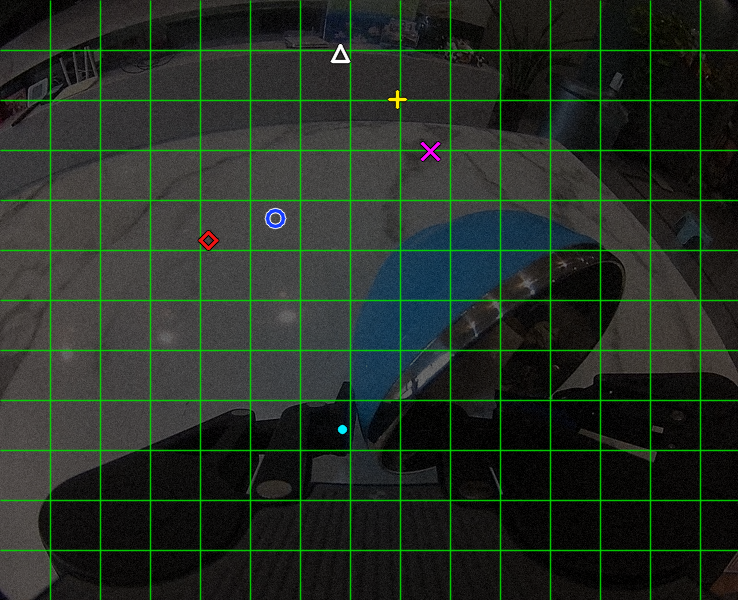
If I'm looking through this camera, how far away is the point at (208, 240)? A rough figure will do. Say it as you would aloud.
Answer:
Twenty-four centimetres.
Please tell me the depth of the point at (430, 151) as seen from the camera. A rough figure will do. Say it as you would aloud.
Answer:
Thirty-seven centimetres.
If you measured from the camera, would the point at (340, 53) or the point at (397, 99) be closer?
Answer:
The point at (340, 53).
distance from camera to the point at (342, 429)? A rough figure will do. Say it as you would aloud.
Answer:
Ten centimetres.
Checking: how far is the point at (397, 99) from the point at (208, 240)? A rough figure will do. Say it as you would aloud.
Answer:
One hundred thirty centimetres.
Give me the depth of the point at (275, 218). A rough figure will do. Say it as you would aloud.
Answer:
Twenty-six centimetres.
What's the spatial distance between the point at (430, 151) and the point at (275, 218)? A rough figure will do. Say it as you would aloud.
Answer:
Twenty-one centimetres.
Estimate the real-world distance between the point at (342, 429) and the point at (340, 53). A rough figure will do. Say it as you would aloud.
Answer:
One hundred thirty-four centimetres.
